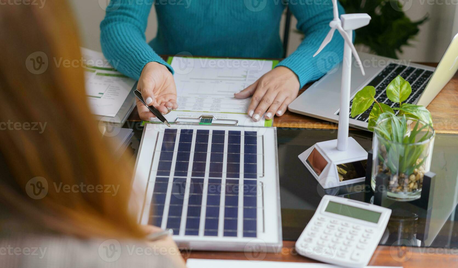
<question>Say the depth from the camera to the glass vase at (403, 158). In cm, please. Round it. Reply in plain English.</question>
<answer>The glass vase at (403, 158) sits 98 centimeters from the camera.</answer>
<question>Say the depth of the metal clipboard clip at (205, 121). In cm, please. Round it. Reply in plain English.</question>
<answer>The metal clipboard clip at (205, 121) sits 121 centimeters from the camera.</answer>
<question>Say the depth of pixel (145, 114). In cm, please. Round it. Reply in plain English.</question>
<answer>Pixel (145, 114) sits 120 centimeters from the camera.</answer>
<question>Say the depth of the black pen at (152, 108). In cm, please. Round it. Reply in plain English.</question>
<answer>The black pen at (152, 108) sits 120 centimeters from the camera.</answer>
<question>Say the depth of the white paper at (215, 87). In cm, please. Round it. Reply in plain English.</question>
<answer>The white paper at (215, 87) sits 133 centimeters from the camera.</answer>
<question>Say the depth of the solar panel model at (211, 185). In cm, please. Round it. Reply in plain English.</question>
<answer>The solar panel model at (211, 185) sits 104 centimeters from the camera.</answer>
